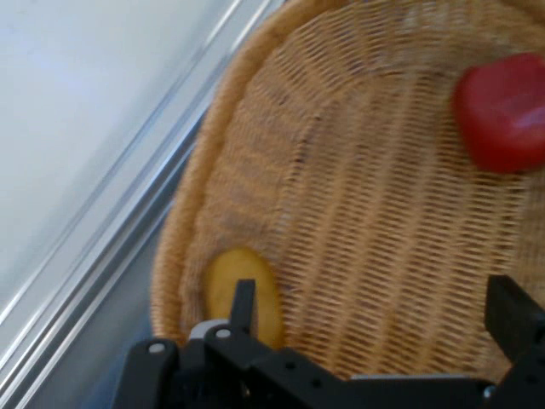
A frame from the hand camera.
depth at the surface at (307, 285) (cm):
37.6
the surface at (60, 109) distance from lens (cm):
49.4
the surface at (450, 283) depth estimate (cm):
34.8
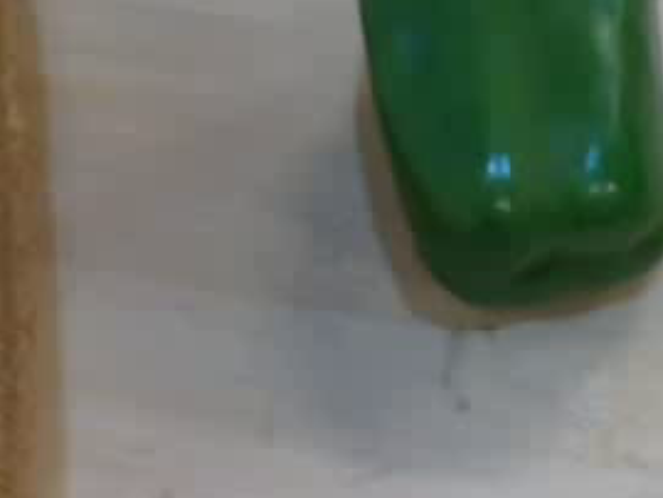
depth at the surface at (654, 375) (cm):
32.6
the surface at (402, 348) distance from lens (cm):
34.3
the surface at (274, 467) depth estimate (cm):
34.1
